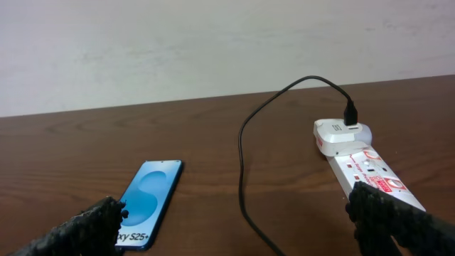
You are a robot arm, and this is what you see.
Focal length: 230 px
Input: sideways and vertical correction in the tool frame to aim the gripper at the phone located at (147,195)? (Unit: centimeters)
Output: 11.3 cm left, 15.5 cm down
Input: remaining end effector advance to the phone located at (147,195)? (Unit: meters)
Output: about 0.187 m
